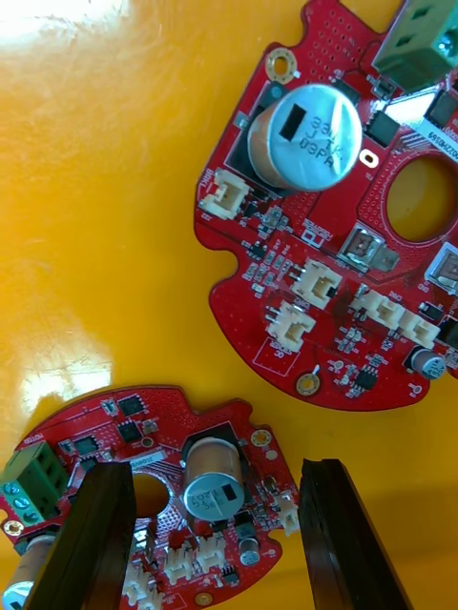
Where along the depth axis is the spot at pixel [189, 228], counting from the camera? Tell me briefly. Depth: 3.4 inches.
camera to the spot at pixel [317, 403] distance pls
Tell me briefly. About 3.7 inches.
Give a pixel on a round red circuit board, and its distance along the optical axis in inches. Write "n/a" for anything that's not in the picture. [230, 438], 4.3 inches
